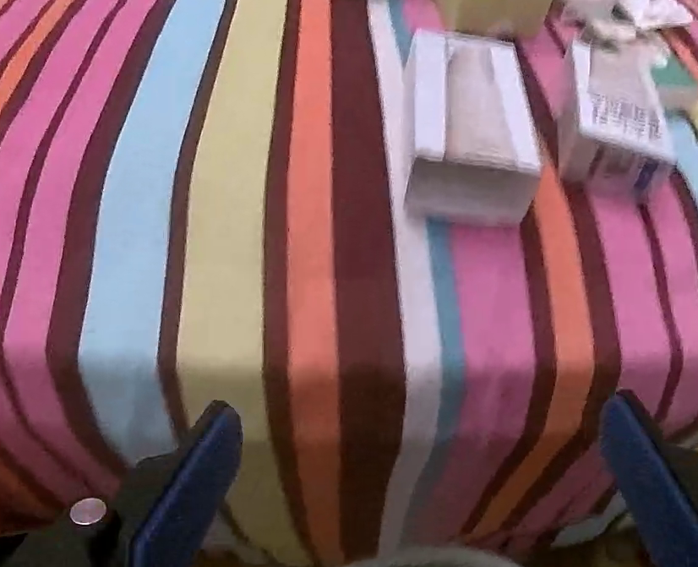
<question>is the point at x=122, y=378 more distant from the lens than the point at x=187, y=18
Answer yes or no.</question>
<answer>No</answer>
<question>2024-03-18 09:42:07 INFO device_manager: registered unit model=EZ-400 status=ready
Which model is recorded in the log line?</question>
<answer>EZ-400</answer>
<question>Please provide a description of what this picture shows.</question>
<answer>The picture shows a multicoloured striped cloth draped over a surface, with small boxes and other items near the top right and two blue-padded gripper fingers at the lower edge.</answer>
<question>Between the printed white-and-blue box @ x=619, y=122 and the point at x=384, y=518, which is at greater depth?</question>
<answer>The point at x=384, y=518</answer>
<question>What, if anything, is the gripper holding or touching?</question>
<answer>The gripper does not appear to be holding anything.</answer>
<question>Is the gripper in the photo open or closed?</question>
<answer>The gripper is open.</answer>
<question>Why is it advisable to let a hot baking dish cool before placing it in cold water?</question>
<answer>A sudden change in temperature may cause the dish to crack or warp.</answer>
